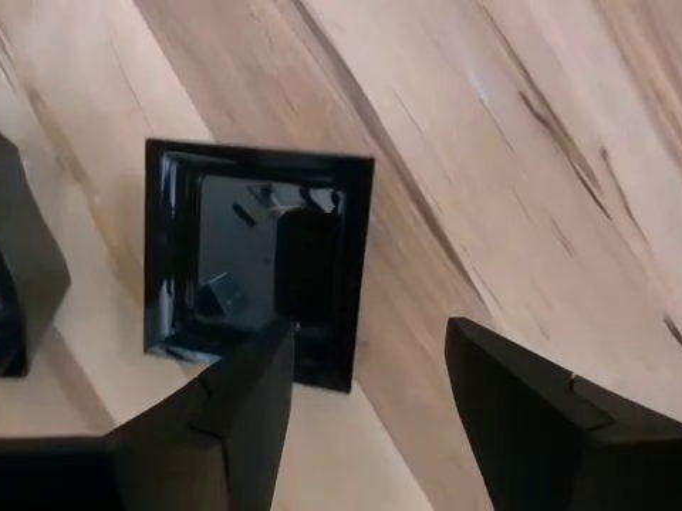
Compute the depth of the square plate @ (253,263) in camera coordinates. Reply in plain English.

The distance between the lens and the square plate @ (253,263) is 129 millimeters.

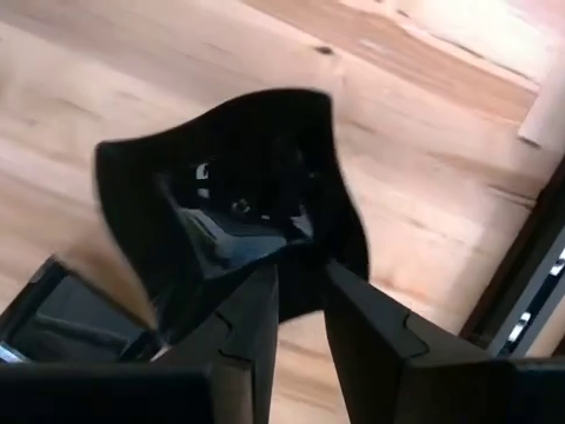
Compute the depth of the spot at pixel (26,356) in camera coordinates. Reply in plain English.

The distance between the lens and the spot at pixel (26,356) is 169 millimeters.

